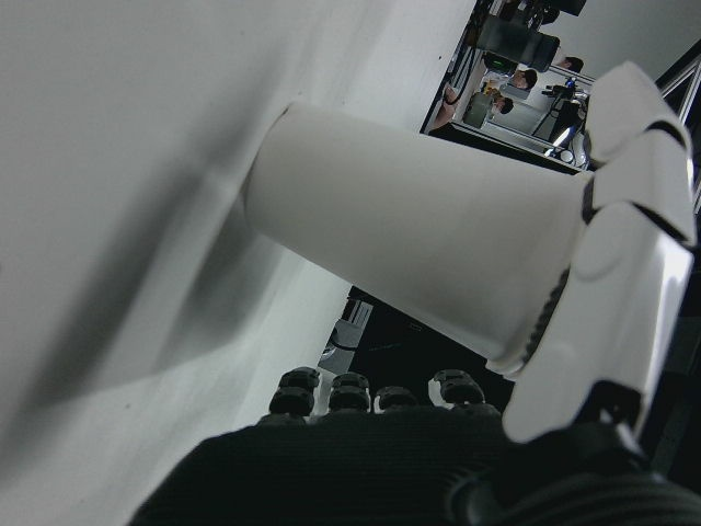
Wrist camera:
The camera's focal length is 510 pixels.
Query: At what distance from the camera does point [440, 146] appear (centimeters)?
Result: approximately 16.3 centimeters
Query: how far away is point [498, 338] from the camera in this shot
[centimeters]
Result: approximately 15.0 centimeters
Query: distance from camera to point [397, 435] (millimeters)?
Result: approximately 93 millimeters
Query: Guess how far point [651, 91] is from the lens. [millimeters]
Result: approximately 104 millimeters
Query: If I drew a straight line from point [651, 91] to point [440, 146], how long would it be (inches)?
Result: approximately 2.7 inches
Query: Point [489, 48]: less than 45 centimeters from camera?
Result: no
